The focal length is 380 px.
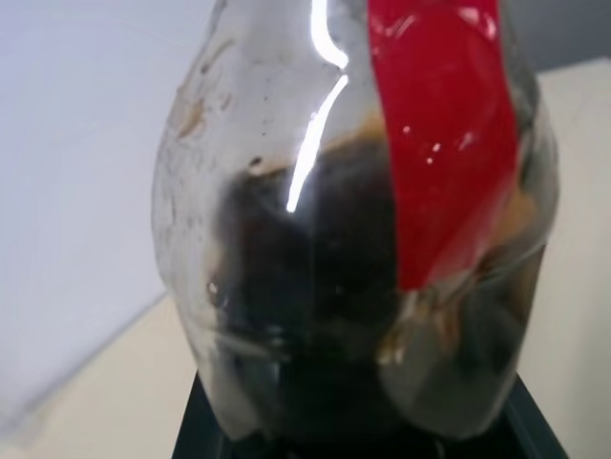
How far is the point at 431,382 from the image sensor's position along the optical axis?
5.9 centimetres

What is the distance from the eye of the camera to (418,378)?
5.8 cm

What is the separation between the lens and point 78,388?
16.69 inches

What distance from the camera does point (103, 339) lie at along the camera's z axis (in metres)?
0.491

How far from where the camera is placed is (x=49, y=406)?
1.369ft

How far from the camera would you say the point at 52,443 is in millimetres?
366

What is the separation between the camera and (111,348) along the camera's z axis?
18.35 inches

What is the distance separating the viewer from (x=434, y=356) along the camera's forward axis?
6.5cm

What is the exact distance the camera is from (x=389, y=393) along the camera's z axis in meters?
0.054
